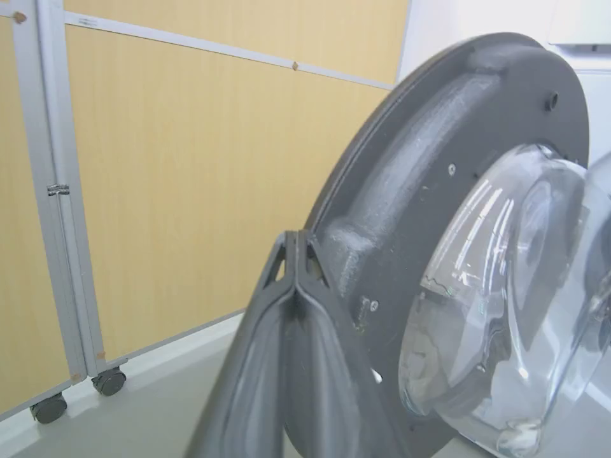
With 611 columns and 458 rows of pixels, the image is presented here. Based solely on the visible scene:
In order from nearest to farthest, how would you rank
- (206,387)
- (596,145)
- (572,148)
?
(572,148) → (596,145) → (206,387)

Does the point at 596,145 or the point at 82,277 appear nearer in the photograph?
the point at 596,145

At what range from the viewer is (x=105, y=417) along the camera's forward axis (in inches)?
26.89

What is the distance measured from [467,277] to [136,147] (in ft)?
2.090

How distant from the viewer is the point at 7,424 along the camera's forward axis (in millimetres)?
625

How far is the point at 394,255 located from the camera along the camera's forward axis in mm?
204

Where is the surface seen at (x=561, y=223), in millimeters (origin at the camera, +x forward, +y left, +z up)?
(260, -216, 4)

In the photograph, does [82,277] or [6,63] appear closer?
[6,63]

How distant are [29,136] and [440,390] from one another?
26.63 inches

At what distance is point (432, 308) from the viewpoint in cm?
23.8

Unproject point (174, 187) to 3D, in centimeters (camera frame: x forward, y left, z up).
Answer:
(70.5, 29.9, 9.4)

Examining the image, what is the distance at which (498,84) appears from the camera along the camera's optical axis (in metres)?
0.217

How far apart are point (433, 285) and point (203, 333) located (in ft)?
2.669

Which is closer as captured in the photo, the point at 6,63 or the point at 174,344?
the point at 6,63

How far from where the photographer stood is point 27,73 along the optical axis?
463mm

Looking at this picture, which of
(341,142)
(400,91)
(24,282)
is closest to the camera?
(400,91)

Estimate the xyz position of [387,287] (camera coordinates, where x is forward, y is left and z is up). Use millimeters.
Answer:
(208, -54, -39)

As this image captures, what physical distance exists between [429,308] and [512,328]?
71 mm

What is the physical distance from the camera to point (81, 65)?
512mm

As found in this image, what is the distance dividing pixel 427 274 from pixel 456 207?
0.053 m

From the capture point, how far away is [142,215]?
67.7cm

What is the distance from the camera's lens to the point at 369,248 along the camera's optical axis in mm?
192

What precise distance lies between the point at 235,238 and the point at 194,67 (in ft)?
1.425
